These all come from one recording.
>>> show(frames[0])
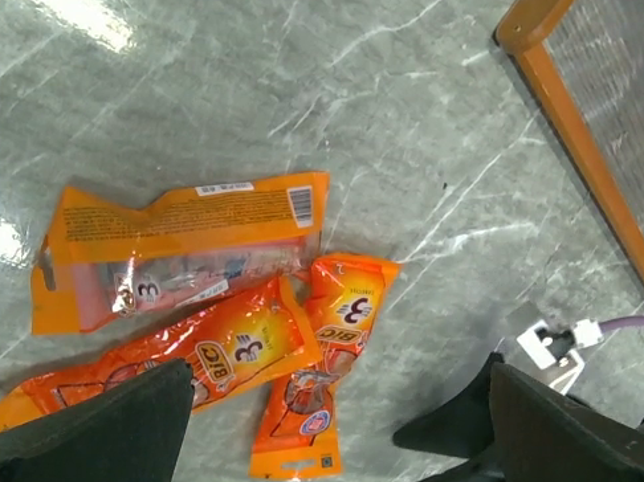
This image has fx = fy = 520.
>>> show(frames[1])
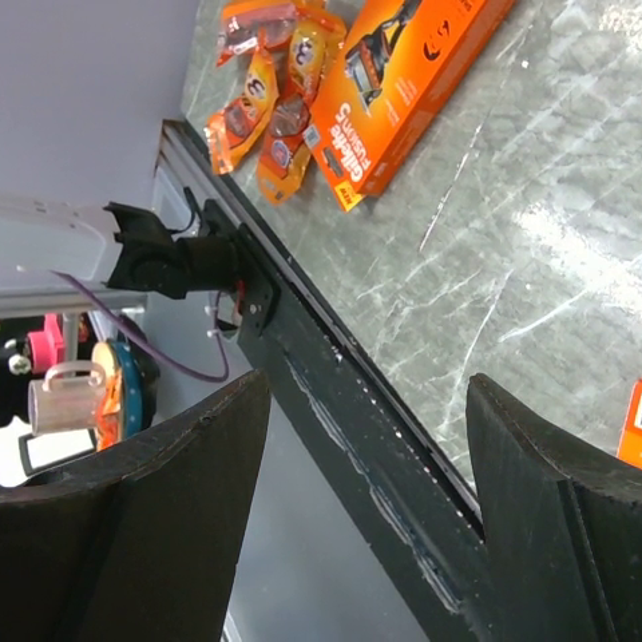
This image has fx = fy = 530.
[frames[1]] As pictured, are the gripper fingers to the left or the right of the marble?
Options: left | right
left
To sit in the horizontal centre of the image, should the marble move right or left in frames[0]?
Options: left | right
right
